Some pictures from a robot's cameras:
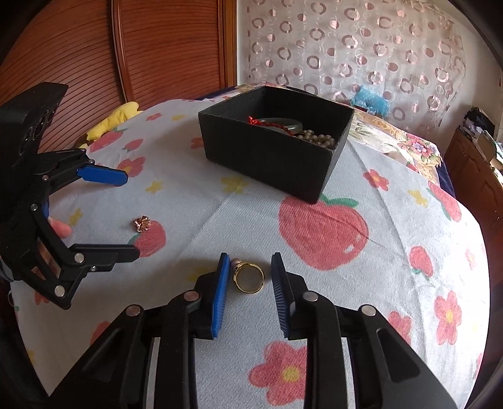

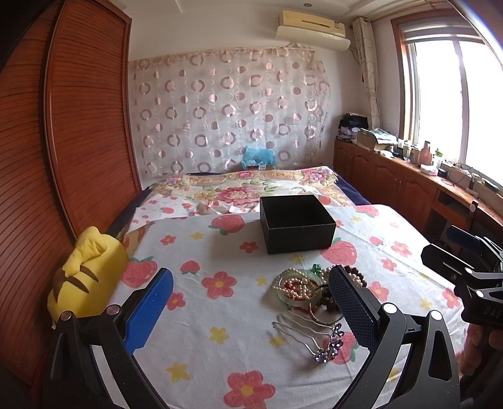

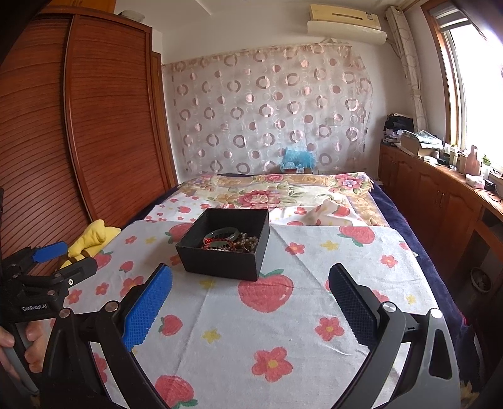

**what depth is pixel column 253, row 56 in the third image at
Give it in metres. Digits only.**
1.58

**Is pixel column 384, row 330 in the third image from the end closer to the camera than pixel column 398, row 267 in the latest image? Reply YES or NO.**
YES

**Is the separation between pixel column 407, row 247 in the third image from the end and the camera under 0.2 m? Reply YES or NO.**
YES

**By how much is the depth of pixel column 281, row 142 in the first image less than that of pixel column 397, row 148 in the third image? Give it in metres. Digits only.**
1.28

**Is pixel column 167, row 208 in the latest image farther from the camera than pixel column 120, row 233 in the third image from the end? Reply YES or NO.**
YES

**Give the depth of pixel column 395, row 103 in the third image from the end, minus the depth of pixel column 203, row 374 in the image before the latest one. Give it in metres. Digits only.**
1.08

